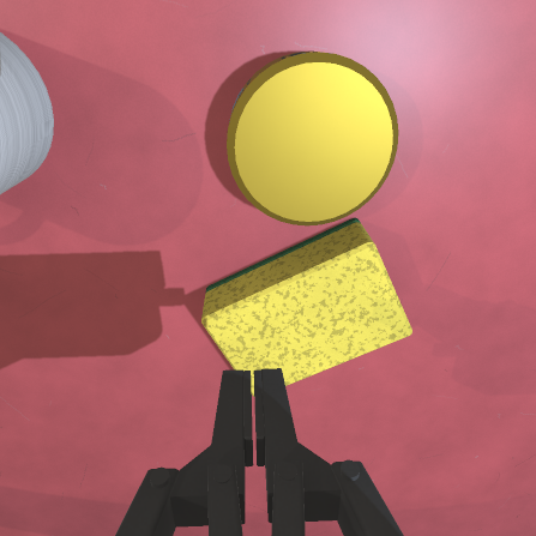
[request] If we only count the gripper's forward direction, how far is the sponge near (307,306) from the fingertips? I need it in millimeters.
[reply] about 95 mm
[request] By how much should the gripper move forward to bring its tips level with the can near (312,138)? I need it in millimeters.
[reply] about 102 mm
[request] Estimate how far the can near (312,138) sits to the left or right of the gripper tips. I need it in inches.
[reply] 1.2 in right
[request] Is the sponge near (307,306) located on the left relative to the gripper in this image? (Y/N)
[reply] N
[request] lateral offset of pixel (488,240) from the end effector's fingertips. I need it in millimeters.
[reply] 153 mm right
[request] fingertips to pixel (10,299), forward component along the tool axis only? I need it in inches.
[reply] about 5.3 in
